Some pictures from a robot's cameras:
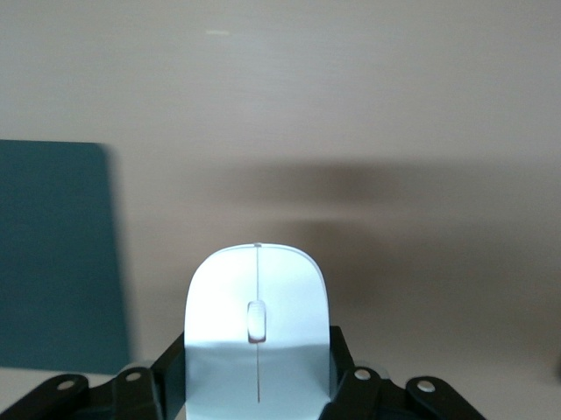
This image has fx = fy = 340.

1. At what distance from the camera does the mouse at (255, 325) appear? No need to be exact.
13 centimeters
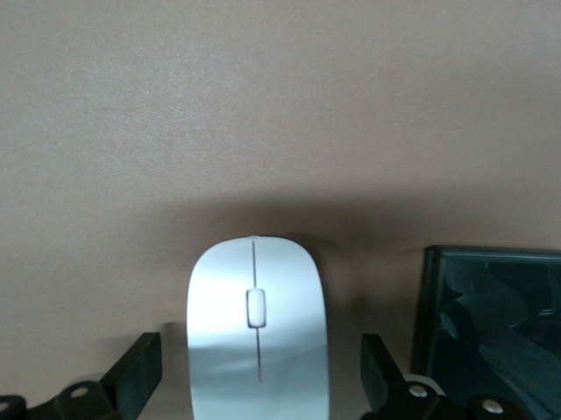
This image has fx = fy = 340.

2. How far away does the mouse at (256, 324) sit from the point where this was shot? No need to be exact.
13 centimeters
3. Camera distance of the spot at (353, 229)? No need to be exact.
16 centimeters
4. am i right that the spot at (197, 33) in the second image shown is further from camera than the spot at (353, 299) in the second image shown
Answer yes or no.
No
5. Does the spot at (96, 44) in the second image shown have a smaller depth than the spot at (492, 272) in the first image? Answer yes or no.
Yes
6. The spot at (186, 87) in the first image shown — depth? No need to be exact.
24 centimeters
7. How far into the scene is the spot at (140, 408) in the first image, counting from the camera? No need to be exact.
9 centimeters
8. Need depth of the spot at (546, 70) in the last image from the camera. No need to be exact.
15 centimeters
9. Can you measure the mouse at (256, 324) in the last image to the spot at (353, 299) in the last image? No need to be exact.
5 centimeters
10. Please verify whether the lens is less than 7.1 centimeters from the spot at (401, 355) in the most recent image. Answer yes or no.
No
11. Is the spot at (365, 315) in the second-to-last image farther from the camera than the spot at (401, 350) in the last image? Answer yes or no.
Yes
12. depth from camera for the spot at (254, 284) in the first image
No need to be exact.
13 centimeters
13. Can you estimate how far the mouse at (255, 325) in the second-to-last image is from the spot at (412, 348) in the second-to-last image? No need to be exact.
20 centimeters
